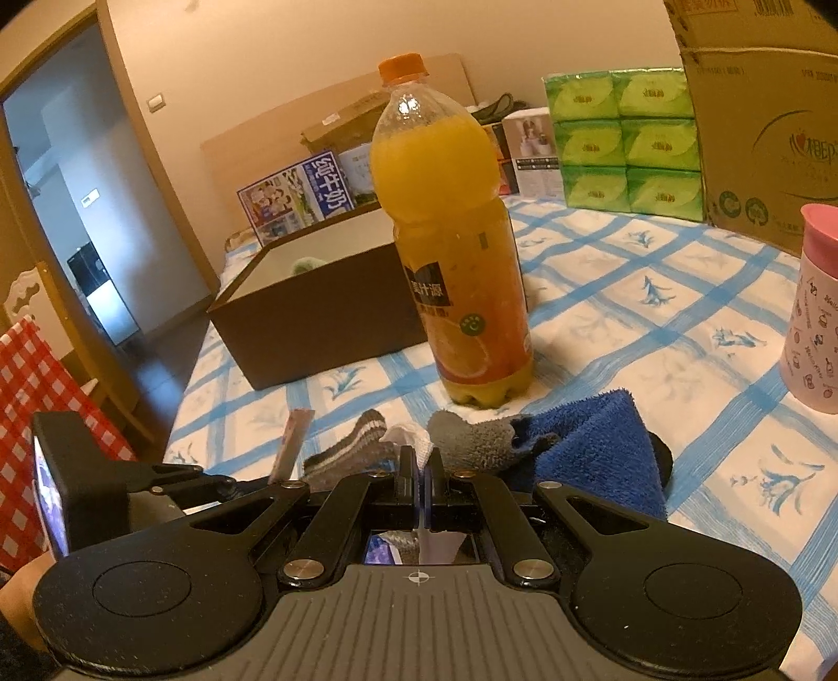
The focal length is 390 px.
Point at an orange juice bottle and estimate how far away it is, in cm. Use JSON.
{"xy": [461, 252], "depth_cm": 24.9}
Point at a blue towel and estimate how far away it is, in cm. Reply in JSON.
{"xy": [597, 445], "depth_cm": 15.3}
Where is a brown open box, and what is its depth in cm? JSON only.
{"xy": [314, 314], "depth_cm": 40.0}
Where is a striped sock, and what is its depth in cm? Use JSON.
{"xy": [356, 445], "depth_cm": 27.9}
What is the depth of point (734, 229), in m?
0.409
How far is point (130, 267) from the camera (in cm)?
237.5
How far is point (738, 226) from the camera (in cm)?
39.7
